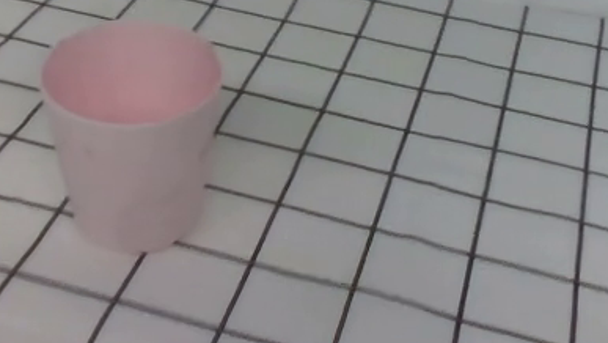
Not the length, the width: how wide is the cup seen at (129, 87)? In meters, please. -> 0.066 meters.
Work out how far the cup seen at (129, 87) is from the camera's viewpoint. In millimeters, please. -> 440 millimeters.
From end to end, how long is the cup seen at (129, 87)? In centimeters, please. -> 10.4 centimeters.
